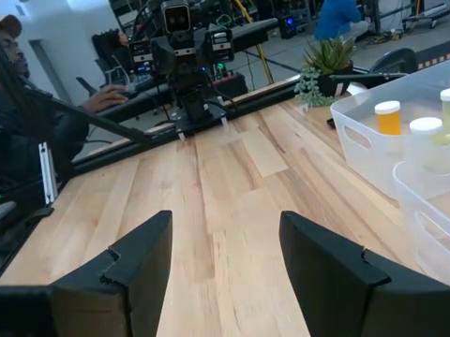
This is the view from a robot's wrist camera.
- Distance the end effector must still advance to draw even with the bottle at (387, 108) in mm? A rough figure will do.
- 266 millimetres
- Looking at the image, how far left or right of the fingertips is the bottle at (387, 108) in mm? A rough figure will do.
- right: 209 millimetres
